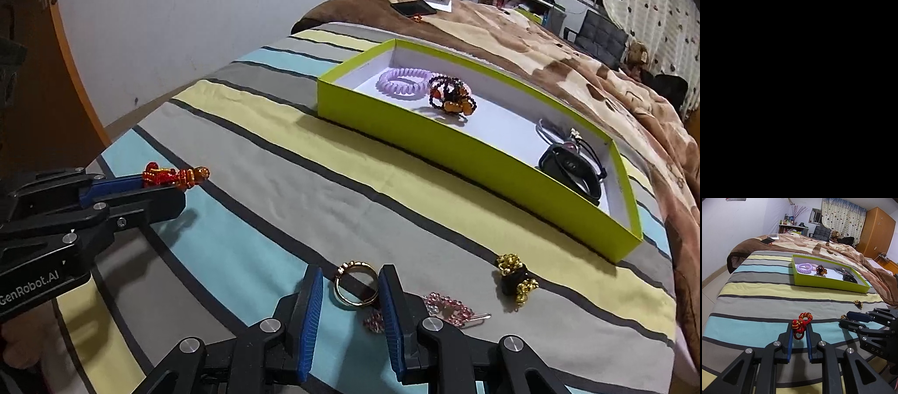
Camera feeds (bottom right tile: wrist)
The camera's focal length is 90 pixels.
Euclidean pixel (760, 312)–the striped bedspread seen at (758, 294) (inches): 1.8
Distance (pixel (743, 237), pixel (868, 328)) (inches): 73.5
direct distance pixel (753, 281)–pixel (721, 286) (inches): 44.0
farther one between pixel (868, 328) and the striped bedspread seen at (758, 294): striped bedspread seen at (758, 294)
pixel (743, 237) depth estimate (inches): 45.7
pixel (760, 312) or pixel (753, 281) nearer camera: pixel (760, 312)
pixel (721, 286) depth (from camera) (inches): 34.3
